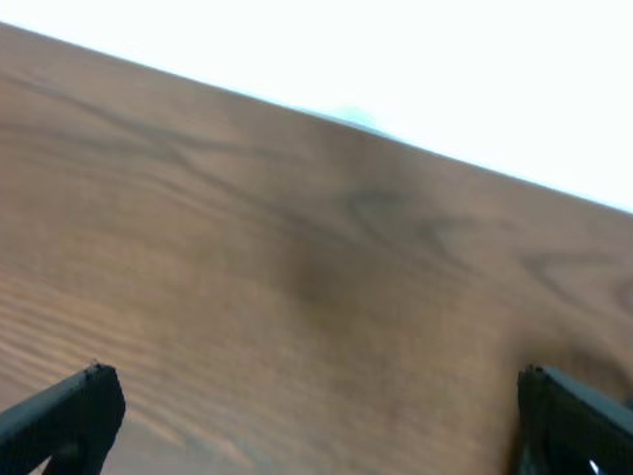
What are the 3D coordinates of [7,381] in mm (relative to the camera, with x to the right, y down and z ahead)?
(-246, 115, 337)

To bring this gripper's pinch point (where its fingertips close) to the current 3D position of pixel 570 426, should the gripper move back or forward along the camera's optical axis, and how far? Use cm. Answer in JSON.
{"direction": "back", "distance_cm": 1.8}

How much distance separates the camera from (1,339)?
35.0 centimetres

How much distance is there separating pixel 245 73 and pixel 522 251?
1.130ft

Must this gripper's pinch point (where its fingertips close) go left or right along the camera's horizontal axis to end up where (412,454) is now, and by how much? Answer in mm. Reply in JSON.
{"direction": "right", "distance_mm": 79}

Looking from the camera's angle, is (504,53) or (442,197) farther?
(442,197)

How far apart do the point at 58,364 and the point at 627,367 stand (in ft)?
1.658

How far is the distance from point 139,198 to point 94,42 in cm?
21.3

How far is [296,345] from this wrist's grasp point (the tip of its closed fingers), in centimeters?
28.6

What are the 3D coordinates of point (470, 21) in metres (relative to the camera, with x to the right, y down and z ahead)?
(0.118, -0.165, 0.326)

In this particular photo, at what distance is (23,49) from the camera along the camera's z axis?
48.3cm

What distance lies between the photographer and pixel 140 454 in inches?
12.84

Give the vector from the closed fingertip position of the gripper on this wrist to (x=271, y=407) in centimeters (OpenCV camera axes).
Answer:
(-3.6, 10.5, 25.6)

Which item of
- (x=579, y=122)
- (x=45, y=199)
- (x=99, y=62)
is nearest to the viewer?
(x=579, y=122)

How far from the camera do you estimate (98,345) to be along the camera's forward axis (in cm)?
35.7

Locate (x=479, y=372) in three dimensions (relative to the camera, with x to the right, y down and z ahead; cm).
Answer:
(14.5, 12.1, 38.1)

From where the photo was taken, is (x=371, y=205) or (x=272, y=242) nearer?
(x=272, y=242)

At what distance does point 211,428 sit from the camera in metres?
0.339

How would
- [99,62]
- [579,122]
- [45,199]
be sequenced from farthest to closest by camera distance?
1. [99,62]
2. [45,199]
3. [579,122]

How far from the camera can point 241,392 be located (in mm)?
353

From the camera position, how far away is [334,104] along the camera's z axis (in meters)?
0.457

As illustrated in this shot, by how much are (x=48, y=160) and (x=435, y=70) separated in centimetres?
38.4

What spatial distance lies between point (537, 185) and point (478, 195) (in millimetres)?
75

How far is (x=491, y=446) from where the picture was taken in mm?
355

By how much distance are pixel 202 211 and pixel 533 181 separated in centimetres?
35.9

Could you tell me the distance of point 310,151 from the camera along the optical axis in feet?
1.522

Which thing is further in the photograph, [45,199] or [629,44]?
[45,199]
